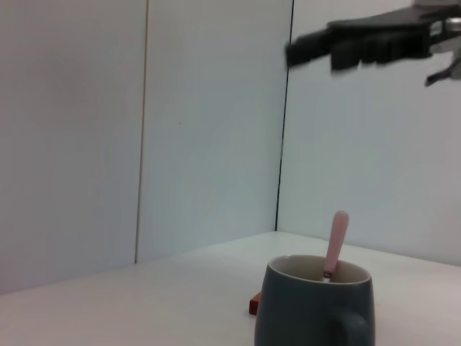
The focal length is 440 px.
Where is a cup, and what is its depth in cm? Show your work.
Position in the image: (311, 306)
Endpoints: (260, 300), (373, 300)
Size in the image = 373 - 260 = 113 px
Real size: about 8.1 cm
Depth = focal length * real size / size in the image = 440 * 8.1 / 113 = 31.5 cm
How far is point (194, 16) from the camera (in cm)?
69.3
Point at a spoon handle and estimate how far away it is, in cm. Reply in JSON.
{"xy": [336, 241], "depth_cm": 36.2}
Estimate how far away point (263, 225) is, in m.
0.922
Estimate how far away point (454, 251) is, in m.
0.766
